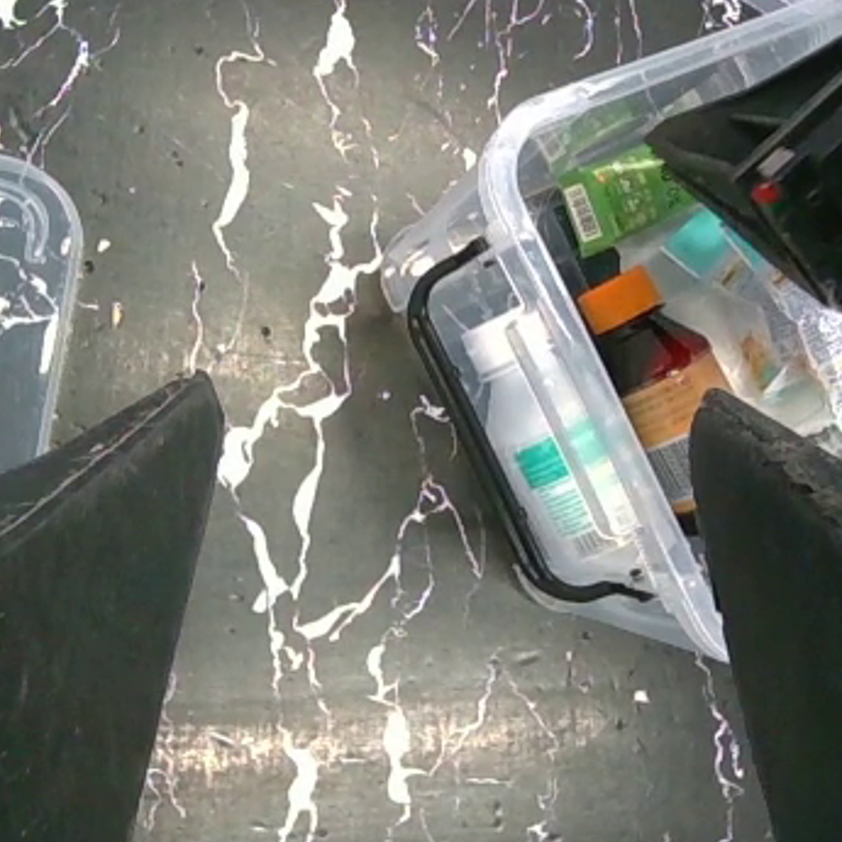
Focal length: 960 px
Q1. If a level laser beam moves upward across the image from its bottom, which of the orange cap at column 616, row 303 or the small white bottle at column 584, row 525 does it cross first?
A1. The small white bottle.

Q2. Turn the image a quarter turn counterclockwise. Which of the orange cap at column 616, row 303 or the small white bottle at column 584, row 525 would then be further left?
A2. The orange cap.

Q3. Would the NumPy slice img[:, img.shape[1] // 2:] include the orange cap at column 616, row 303?
A3. Yes.

